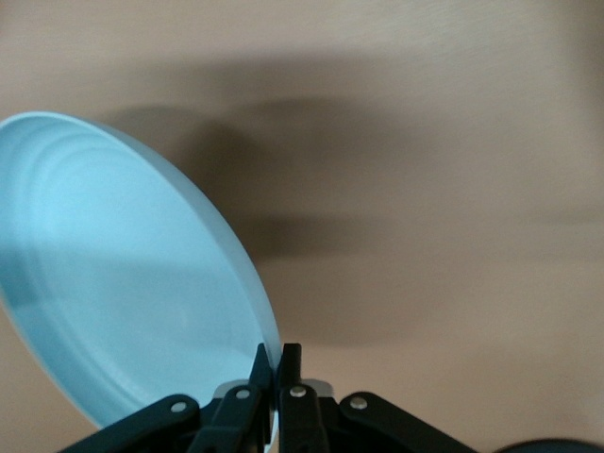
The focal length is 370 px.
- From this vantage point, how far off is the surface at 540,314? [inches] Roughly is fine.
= 11
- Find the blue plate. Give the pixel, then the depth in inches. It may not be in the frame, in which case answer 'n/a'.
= 123,274, 8 in
